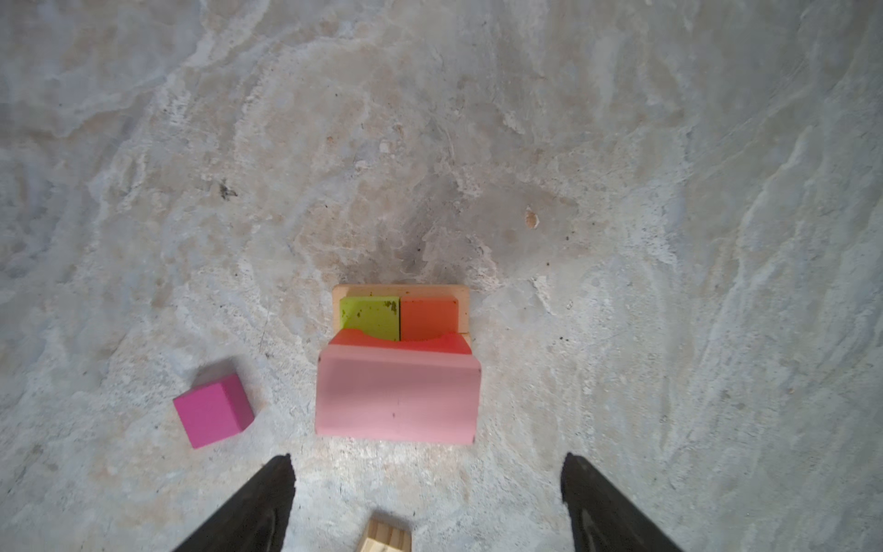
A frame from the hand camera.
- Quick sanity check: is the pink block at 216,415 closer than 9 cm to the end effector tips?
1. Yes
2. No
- 2
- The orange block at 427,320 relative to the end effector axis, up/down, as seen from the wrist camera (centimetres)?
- up by 0.7 cm
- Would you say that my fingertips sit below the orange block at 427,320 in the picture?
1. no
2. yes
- 2
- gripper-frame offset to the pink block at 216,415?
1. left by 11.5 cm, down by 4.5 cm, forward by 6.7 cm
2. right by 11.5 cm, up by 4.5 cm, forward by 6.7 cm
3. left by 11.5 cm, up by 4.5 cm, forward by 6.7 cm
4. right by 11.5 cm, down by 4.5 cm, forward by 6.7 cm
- 1
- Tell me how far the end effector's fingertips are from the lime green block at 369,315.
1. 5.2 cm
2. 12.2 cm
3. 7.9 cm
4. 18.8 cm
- 3
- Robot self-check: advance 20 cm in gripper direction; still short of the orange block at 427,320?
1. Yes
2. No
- 2
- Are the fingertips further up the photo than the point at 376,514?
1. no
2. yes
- 2
